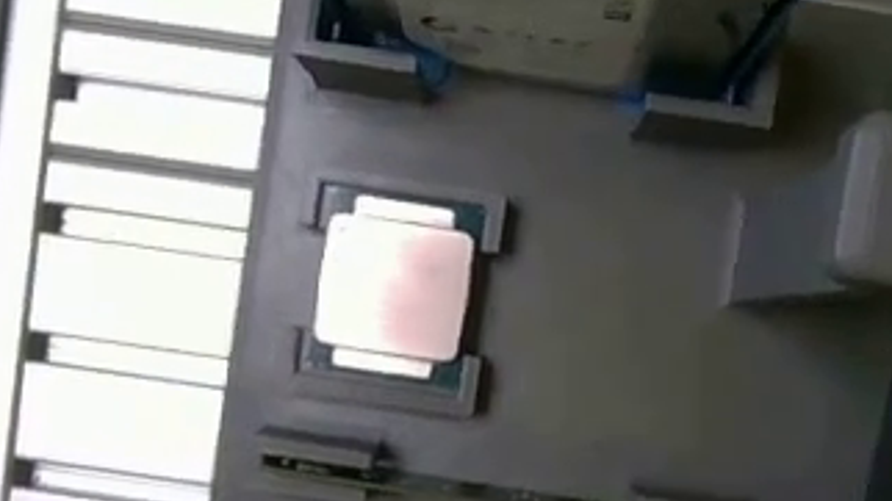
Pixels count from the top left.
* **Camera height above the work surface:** 0.33 m
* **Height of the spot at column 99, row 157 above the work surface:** 0.00 m
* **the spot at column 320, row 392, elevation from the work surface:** 0.02 m
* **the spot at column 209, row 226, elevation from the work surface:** 0.00 m
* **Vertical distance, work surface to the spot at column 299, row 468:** 0.03 m
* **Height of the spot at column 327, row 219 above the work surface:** 0.02 m
